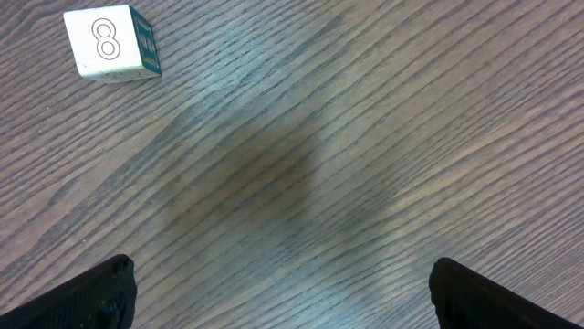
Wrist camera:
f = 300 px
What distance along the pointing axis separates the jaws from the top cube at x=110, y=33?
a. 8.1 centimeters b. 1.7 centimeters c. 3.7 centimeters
a

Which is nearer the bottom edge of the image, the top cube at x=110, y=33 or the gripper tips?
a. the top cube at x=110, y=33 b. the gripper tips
b

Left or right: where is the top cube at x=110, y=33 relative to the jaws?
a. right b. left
b

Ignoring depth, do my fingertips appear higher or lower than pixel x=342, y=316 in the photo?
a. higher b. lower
a

